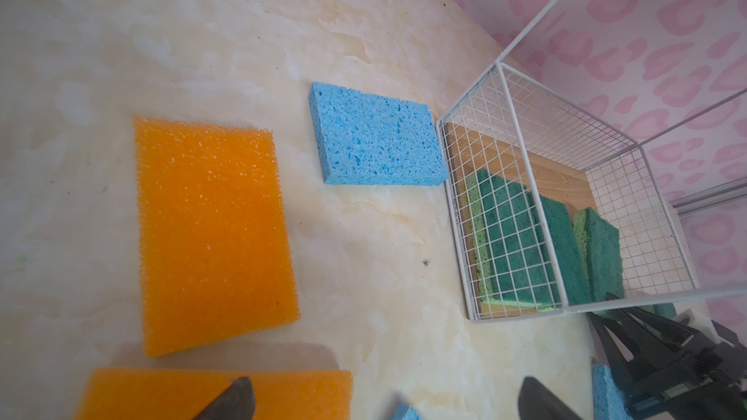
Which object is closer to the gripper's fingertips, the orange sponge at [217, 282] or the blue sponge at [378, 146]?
The orange sponge.

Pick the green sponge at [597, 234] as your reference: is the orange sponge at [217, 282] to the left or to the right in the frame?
Left.

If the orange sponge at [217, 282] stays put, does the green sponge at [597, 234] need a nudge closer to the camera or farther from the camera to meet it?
Closer.

